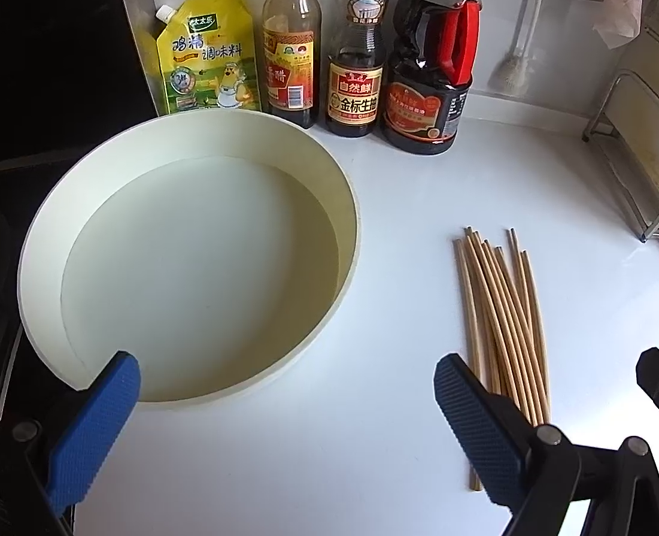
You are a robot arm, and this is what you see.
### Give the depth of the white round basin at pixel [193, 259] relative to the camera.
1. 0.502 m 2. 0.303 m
2

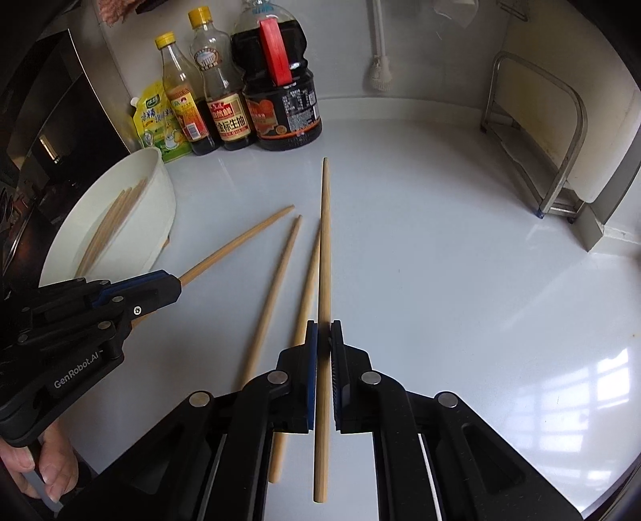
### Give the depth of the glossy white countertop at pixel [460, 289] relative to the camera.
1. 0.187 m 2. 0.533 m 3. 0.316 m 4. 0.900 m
1

